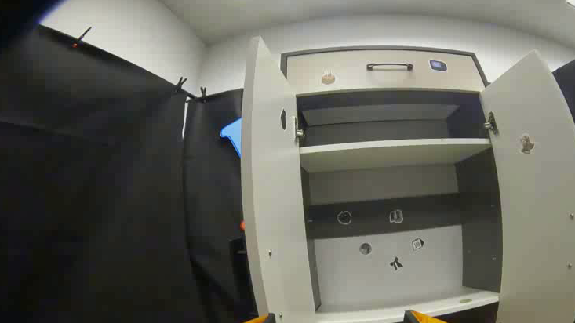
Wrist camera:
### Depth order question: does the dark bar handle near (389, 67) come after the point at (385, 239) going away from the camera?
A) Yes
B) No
B) No

